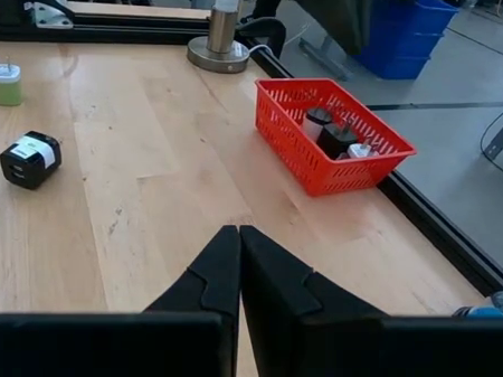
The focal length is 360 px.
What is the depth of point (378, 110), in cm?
247.7
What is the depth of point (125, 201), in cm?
31.5
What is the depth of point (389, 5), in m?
2.70
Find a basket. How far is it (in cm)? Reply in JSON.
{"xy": [287, 96], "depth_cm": 43.7}
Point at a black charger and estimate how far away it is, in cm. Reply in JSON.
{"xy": [29, 159], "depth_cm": 28.9}
